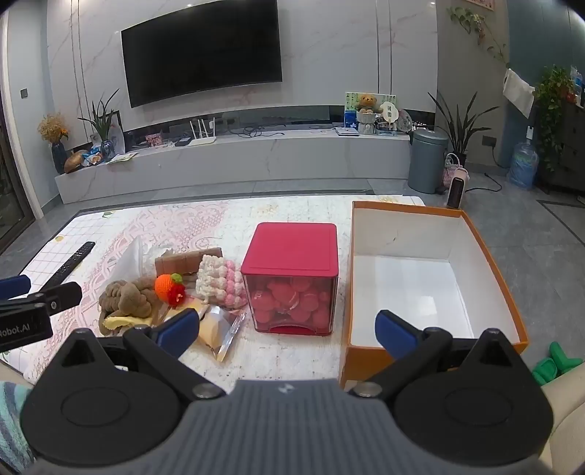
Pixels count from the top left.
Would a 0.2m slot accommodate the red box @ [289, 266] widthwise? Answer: Yes
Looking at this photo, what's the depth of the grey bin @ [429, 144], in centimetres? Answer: 142.2cm
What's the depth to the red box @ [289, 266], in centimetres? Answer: 31.9cm
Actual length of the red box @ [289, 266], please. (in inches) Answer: 6.2in
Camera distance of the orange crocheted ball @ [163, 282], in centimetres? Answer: 37.1cm
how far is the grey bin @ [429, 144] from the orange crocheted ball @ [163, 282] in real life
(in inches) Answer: 63.6in
